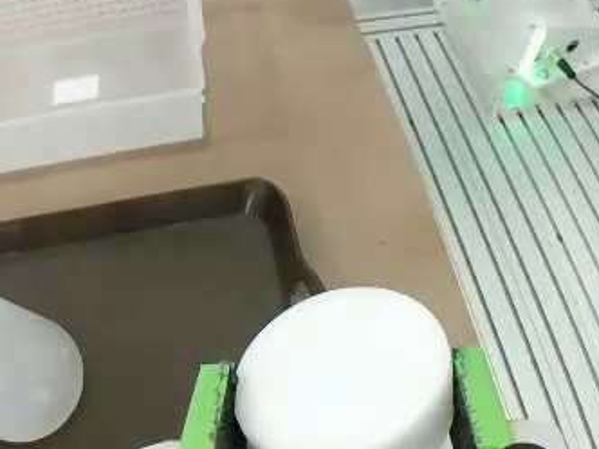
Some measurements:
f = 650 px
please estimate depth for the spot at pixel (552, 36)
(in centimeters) about 79.4 cm
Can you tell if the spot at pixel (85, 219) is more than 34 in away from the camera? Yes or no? no
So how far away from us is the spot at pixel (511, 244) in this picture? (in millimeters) about 721 mm
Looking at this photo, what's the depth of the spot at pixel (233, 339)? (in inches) about 19.7 in
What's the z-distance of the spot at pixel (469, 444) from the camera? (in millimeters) about 123 mm
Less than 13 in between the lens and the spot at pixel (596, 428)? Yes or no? no
